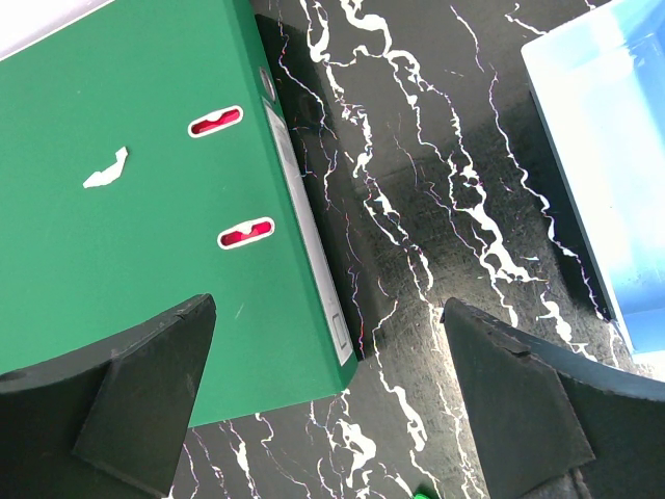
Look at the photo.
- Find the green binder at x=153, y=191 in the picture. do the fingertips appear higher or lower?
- lower
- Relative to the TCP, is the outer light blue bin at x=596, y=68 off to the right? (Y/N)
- Y
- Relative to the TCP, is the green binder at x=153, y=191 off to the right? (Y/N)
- N
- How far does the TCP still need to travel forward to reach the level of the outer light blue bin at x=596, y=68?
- 17 cm
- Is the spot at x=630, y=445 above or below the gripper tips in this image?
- below
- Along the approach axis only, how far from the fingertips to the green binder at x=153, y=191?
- 13 cm
